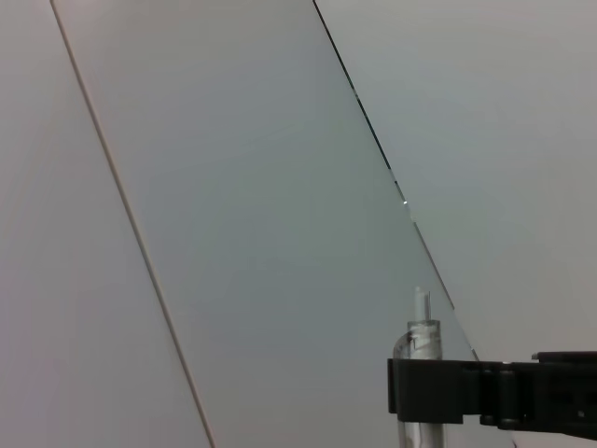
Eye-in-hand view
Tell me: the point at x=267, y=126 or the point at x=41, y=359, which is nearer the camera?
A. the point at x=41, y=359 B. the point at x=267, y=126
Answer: A.
